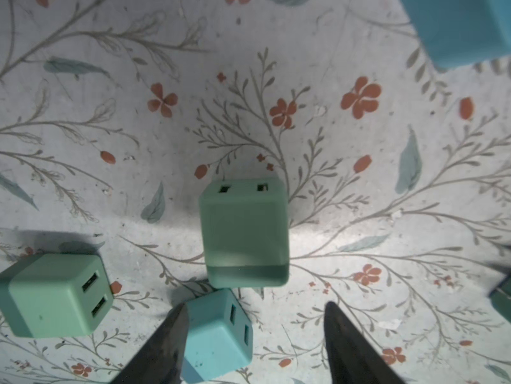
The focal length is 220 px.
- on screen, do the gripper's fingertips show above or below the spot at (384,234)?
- below
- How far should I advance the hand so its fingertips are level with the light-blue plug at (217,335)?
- 1.3 centimeters
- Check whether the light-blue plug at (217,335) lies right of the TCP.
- no
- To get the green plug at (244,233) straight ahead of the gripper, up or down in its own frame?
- up
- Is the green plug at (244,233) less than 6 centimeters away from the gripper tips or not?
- yes
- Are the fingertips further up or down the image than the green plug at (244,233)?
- down
